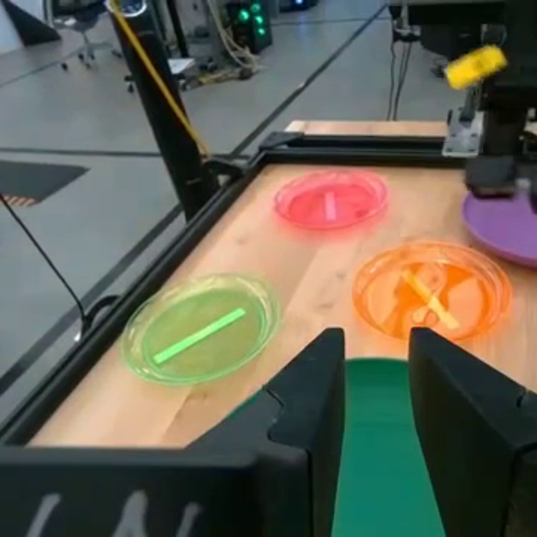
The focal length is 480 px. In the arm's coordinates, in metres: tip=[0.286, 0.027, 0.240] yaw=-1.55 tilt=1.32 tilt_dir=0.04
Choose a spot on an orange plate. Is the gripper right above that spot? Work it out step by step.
Orange plate: pixel (431, 291)
Going straight down, the gripper lands: below the image
Gap right in the image ≈ 0.071 m
Gap up in the image ≈ 0.325 m
Image right, in the arm's axes = (cos(yaw), sin(yaw)) = (cos(-1.55), sin(-1.55)) = (0.021, -1.000)
Image up, in the arm's axes = (-sin(yaw), cos(yaw)) = (1.000, 0.021)
Move = gap right * image right + gap up * image up = 0.071 * (0.021, -1.000) + 0.325 * (1.000, 0.021) = (0.326, -0.064) m
New position = tip + move = (0.286, 0.027) + (0.326, -0.064) = (0.612, -0.037) m
Length of the move = sqrt(0.326^2 + (-0.064)^2) = 0.332 m
Lined up (within 0.02 m)? 0.332 >= 0.02, so no
